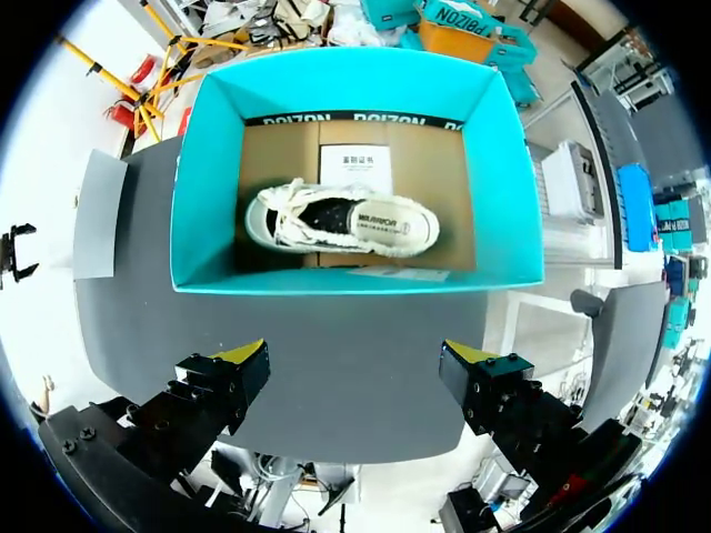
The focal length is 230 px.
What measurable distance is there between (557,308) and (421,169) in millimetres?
1339

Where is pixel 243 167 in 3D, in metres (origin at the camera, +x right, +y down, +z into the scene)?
(-0.191, -0.163, 0.338)

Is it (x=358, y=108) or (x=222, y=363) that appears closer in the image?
(x=222, y=363)

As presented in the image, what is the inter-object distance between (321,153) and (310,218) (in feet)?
0.46

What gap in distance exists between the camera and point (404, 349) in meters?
0.35

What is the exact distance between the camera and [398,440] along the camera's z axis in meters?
0.36

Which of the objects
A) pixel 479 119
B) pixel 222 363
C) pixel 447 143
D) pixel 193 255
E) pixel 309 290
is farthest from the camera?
pixel 447 143

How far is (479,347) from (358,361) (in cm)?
21.4

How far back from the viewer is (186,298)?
34.5cm

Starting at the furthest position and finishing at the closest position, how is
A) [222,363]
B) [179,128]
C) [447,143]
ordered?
[179,128] > [447,143] > [222,363]

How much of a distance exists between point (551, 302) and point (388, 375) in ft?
4.30

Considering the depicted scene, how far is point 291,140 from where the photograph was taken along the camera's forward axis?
340mm

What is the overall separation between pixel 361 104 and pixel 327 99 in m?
0.05

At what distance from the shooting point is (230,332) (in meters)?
0.35

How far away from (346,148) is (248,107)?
17.8cm

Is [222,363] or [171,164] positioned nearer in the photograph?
[222,363]

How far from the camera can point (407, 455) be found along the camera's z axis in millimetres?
359

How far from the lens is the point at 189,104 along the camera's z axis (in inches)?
34.32

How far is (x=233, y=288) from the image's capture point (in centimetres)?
20.3

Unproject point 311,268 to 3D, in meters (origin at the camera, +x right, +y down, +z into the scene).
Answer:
(-0.066, 0.006, 0.335)

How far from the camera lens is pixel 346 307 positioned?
349 mm

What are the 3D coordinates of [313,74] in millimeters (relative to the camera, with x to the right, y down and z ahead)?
(-57, -249, 231)

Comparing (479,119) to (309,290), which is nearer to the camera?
(309,290)
